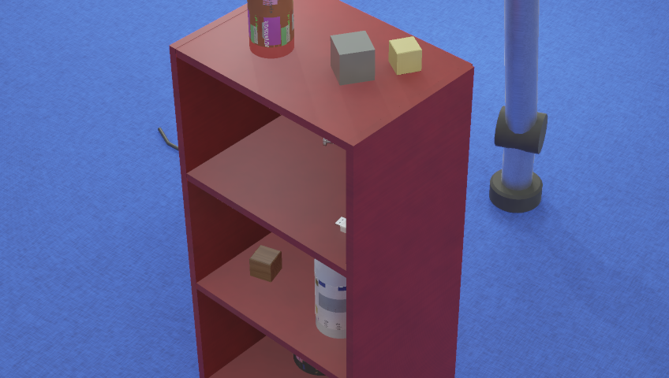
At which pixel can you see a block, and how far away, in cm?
(265, 263), 188.2 cm

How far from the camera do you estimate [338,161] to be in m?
1.804

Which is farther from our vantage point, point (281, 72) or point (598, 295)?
point (598, 295)

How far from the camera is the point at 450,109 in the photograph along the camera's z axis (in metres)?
1.642

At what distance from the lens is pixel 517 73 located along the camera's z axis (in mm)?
2106

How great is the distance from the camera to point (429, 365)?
6.161ft

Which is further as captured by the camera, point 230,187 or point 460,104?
point 230,187

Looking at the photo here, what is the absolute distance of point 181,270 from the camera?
220.5cm

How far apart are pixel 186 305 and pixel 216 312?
0.193 meters

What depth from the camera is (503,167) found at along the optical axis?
2.287 meters

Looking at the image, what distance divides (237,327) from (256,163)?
1.021ft

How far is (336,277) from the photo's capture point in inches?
69.04

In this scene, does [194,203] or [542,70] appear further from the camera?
[542,70]

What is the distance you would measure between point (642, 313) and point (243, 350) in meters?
0.581

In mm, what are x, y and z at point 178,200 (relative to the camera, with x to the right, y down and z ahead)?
(-249, 18, 2337)

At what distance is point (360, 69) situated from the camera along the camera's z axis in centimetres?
160.8

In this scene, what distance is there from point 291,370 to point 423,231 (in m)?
0.404

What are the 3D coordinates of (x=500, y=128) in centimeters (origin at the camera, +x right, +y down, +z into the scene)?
(25.3, -9.2, 222.8)
